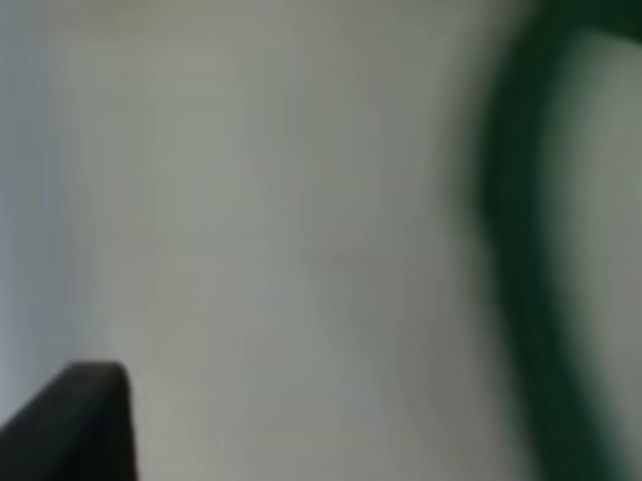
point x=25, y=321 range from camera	10 in
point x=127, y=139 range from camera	9 in
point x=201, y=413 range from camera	10 in
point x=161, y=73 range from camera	9 in
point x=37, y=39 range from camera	9 in
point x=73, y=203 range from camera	9 in
